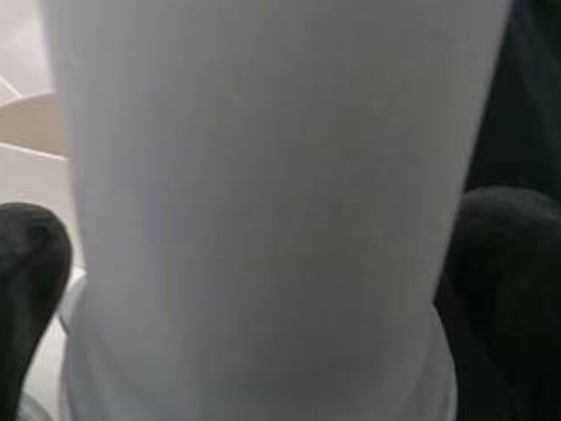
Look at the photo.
[request] Give me the range from the camera to the spot at pixel (304, 384).
[reply] 0.067m.
[request] Which one is more distant from the lens: the spot at pixel (46, 265) or the spot at pixel (222, 333)?
[reply] The spot at pixel (46, 265).
[request] what depth is the spot at pixel (375, 300) at
[reply] 0.065m.
[request] Estimate how far from the lens the spot at pixel (389, 326) is.
[reply] 0.068m.
[request] camera to the spot at pixel (328, 382) distance pls
[reply] 0.068m.
[request] Say the depth of the spot at pixel (500, 200).
[reply] 0.091m.
[request] Could you tell me how far apart the spot at pixel (328, 382) and the spot at pixel (500, 200) really are?
[reply] 0.038m.
